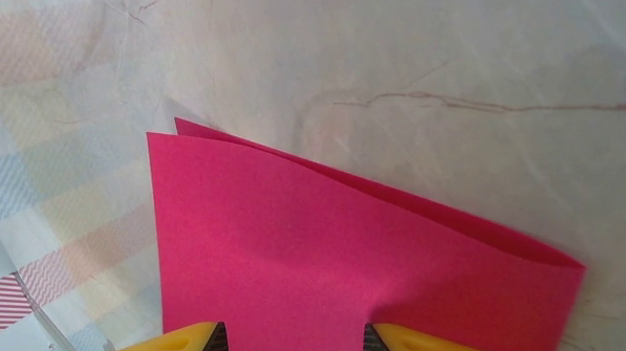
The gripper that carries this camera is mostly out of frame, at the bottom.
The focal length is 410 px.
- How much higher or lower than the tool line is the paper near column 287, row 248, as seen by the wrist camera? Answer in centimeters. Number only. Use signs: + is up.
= +1.7
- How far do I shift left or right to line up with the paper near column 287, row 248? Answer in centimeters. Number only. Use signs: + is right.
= -0.2
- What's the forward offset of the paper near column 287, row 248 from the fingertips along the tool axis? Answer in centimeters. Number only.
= 1.2
